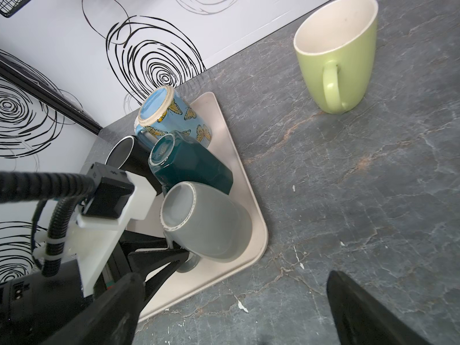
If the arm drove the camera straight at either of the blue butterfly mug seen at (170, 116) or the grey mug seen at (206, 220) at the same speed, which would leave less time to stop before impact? The grey mug.
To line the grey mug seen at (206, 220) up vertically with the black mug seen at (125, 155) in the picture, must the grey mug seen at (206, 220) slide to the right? No.
